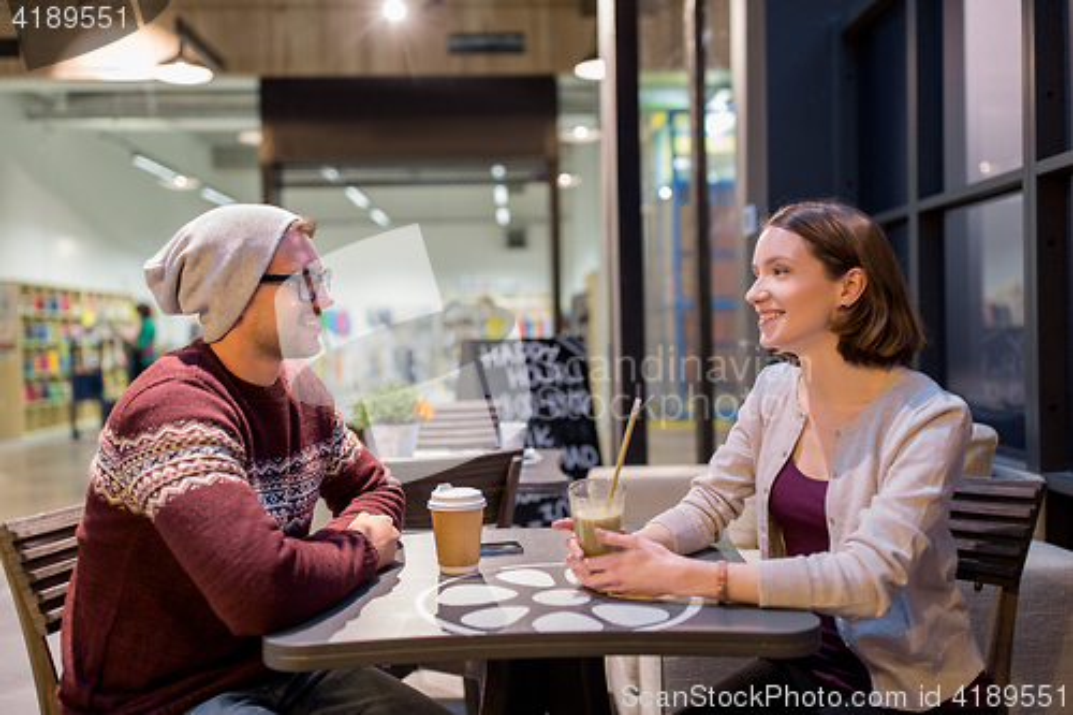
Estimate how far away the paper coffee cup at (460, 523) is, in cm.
135.9
